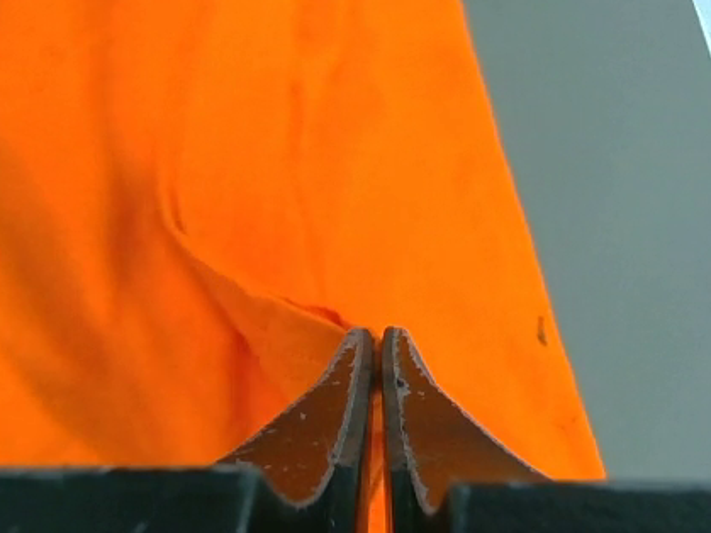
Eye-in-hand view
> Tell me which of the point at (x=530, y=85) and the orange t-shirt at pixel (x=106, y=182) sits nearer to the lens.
The orange t-shirt at pixel (x=106, y=182)
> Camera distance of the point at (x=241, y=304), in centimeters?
18.6 cm
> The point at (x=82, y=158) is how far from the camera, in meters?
0.169 m
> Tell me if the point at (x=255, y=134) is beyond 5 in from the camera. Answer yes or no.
Yes
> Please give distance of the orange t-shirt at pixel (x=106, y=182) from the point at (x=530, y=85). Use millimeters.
184 mm
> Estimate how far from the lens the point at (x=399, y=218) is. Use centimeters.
22.4 cm
